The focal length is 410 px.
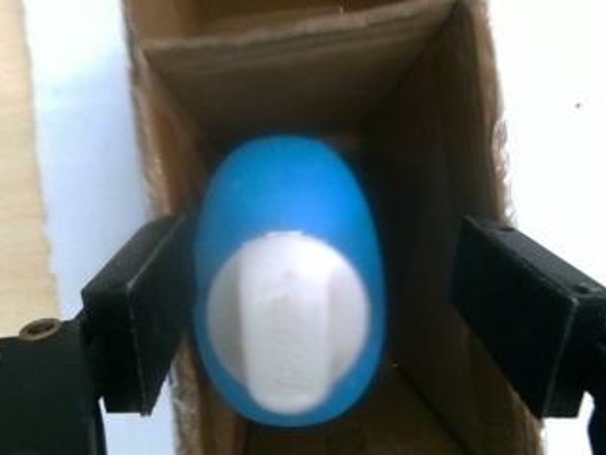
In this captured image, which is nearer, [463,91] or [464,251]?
[464,251]

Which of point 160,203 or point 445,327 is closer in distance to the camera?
point 160,203

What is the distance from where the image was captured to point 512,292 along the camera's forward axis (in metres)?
0.081

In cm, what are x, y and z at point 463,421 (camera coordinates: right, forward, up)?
(6.2, 16.1, -7.5)

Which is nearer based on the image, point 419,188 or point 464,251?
point 464,251

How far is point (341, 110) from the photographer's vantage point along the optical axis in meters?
0.195

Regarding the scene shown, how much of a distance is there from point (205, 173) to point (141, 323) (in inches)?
4.30

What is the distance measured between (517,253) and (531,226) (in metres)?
0.231

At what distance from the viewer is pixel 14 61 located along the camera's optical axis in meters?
0.291

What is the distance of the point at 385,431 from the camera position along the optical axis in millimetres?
183

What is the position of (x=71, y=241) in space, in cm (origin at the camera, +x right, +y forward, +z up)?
(-16.2, 27.9, -1.0)

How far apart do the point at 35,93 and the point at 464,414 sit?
0.326m

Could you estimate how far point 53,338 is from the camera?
6.1 centimetres

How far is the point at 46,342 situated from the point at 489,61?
0.123 metres

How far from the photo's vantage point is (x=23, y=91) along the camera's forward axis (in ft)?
0.954

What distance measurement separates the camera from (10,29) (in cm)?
29.1

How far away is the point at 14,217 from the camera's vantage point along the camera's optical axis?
0.949ft
